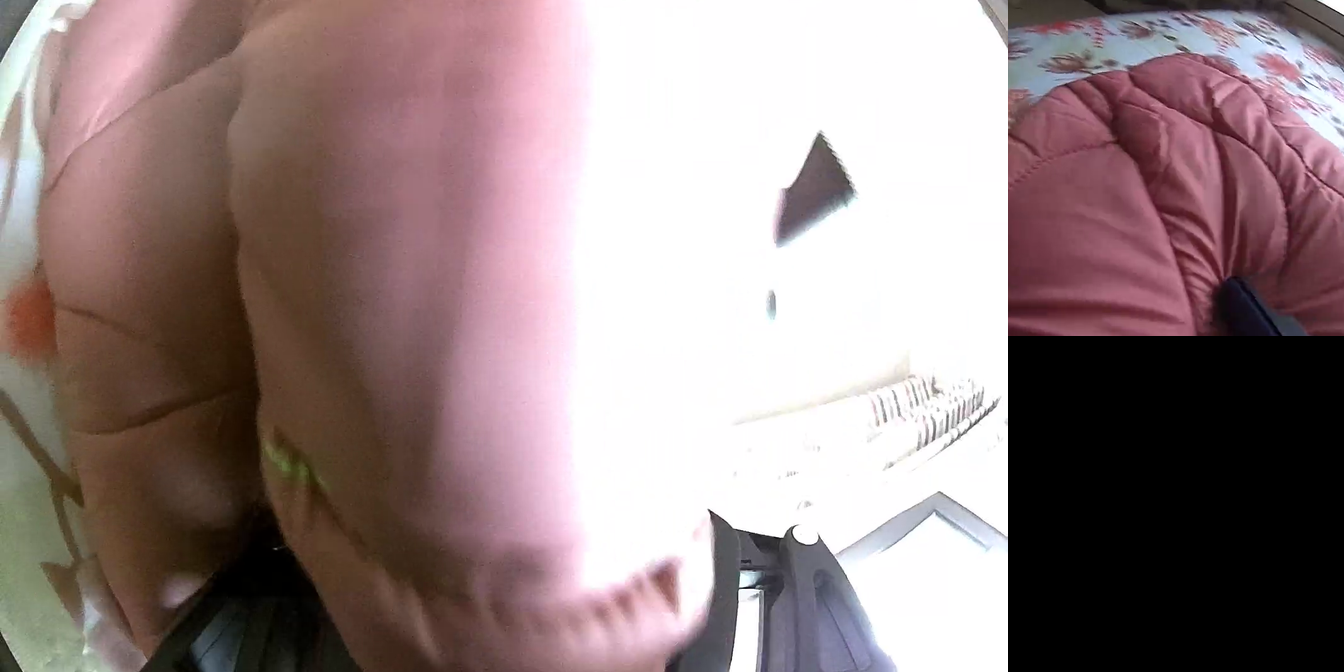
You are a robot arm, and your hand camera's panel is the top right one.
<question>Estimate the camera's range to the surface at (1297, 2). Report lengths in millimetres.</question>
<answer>About 670 mm.</answer>
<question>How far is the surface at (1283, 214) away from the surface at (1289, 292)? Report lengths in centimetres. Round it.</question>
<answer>About 3 cm, straight-line.</answer>
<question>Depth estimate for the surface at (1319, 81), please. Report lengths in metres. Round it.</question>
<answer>The camera is 0.46 m from the surface at (1319, 81).</answer>
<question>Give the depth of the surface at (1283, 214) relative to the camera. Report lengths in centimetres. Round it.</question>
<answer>Somewhere near 13 cm.</answer>
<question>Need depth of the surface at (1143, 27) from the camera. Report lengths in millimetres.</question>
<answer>Estimated at 451 mm.</answer>
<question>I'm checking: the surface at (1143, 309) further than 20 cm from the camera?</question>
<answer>no</answer>
